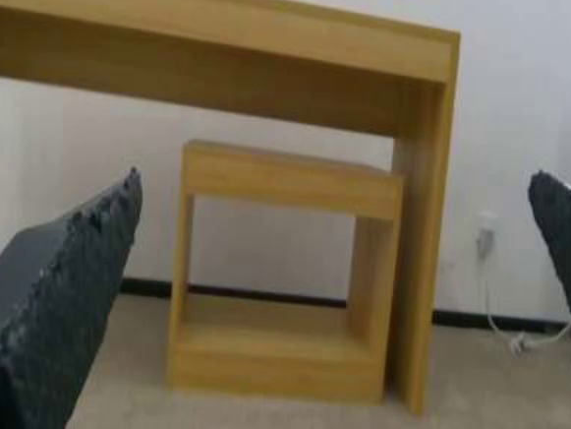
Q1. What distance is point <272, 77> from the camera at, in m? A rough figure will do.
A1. Around 1.47 meters.

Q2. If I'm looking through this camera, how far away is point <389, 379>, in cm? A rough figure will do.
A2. I'd estimate 141 centimeters.

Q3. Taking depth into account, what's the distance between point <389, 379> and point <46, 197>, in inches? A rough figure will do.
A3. Straight line: 51 inches.

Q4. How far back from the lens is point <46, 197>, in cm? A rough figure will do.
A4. Roughly 175 centimeters.

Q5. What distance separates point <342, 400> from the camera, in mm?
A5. About 1286 millimeters from the camera.

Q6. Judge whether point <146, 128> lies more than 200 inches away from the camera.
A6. No

